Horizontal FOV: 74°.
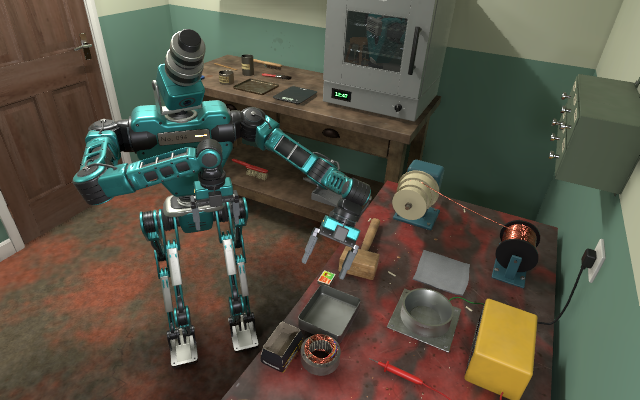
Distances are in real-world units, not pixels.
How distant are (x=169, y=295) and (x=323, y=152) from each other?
59.55 inches

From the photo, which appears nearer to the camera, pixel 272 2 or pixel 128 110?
pixel 272 2

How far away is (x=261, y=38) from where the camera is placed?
2775mm

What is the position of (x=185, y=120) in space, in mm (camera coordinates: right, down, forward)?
(-418, -247, 1316)

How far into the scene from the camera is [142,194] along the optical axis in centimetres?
302.8

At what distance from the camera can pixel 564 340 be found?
1144mm

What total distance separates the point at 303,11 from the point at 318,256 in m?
1.48

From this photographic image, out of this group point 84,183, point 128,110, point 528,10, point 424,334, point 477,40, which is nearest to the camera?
point 84,183

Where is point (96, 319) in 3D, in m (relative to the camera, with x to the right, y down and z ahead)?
(-1.104, 0.590, 2.093)

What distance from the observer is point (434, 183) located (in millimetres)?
1451

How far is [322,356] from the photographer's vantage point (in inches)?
43.31

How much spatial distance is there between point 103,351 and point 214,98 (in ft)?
4.71

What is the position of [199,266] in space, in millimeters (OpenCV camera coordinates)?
(-693, 383, 2438)

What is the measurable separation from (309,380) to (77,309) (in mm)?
1629

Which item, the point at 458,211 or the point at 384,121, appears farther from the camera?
the point at 384,121

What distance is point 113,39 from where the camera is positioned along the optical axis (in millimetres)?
2662

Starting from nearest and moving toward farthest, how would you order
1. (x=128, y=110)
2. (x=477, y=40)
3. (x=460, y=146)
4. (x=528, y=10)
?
(x=528, y=10) → (x=477, y=40) → (x=460, y=146) → (x=128, y=110)

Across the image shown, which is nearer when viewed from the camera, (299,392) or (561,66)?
(299,392)

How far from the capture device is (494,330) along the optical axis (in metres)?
1.05

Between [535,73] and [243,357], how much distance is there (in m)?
2.01

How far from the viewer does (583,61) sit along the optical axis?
2044 mm

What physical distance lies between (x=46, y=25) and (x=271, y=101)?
4.227 ft

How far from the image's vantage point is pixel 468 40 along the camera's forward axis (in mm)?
2227
